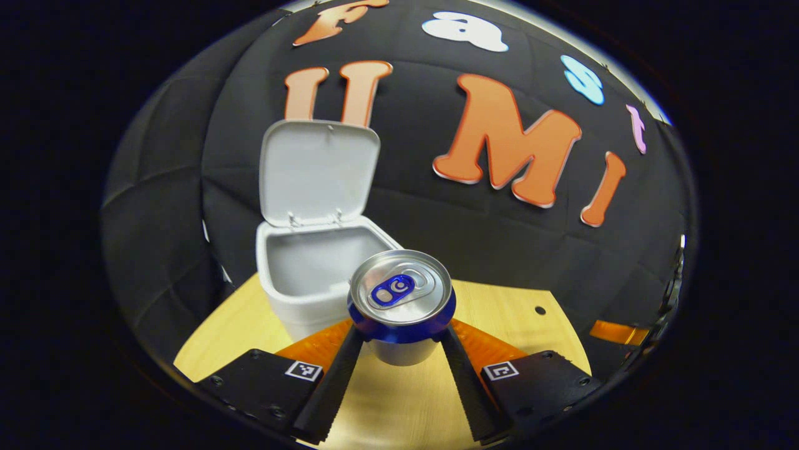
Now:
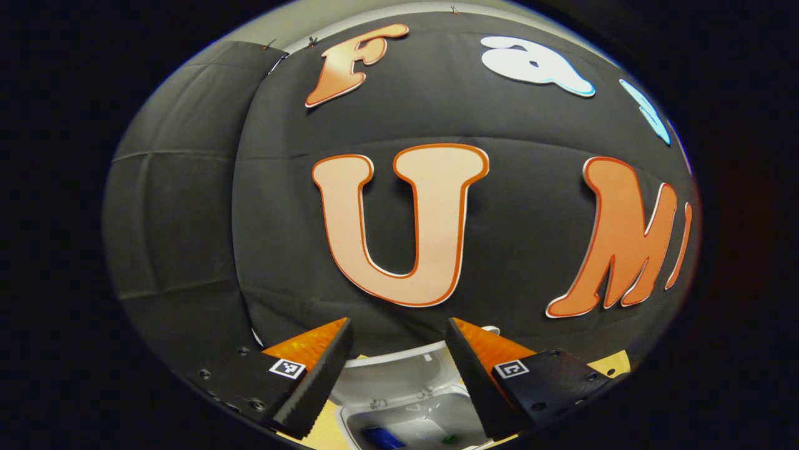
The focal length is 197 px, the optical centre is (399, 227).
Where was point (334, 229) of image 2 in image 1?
[291, 112]
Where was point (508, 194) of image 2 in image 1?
[406, 89]
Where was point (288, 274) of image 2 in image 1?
[246, 156]
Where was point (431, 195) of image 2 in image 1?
[356, 86]
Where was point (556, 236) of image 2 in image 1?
[437, 116]
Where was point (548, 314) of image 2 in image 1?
[435, 169]
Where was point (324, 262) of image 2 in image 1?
hidden
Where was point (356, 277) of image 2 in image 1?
hidden
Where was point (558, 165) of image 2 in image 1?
[445, 78]
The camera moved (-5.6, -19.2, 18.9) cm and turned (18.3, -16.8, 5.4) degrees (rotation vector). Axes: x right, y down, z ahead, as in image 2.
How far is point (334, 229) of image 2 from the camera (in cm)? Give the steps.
Match in image 1: (291, 112)
Lens distortion: too large to triangulate
Depth ≈ 38.2 cm
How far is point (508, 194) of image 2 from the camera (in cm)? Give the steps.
Match in image 1: (406, 89)
Lens distortion: too large to triangulate
Depth ≈ 26.1 cm
